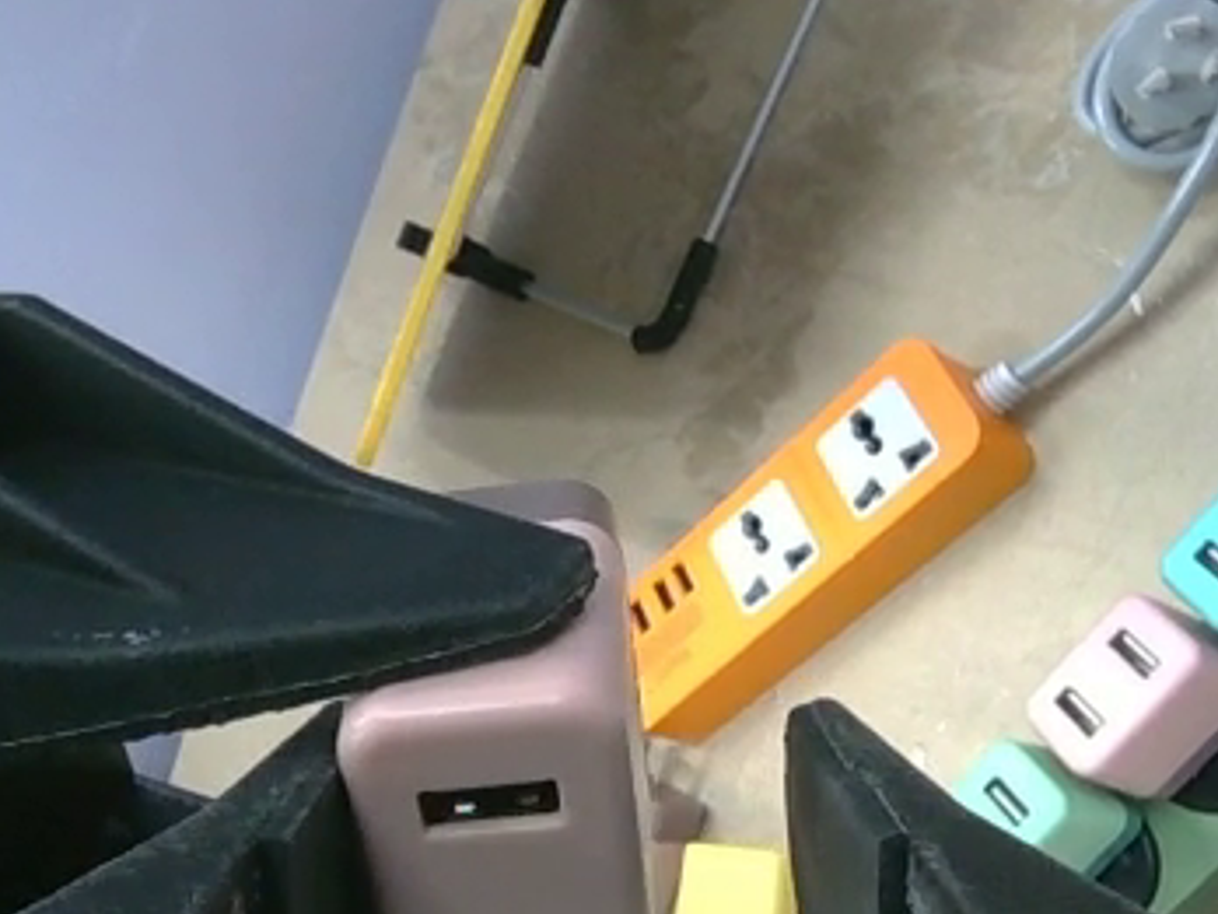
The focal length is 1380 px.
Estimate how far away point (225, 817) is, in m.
0.107
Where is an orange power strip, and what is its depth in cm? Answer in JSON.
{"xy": [904, 460], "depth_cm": 41.2}
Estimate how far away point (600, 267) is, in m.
0.571
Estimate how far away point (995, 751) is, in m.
0.324
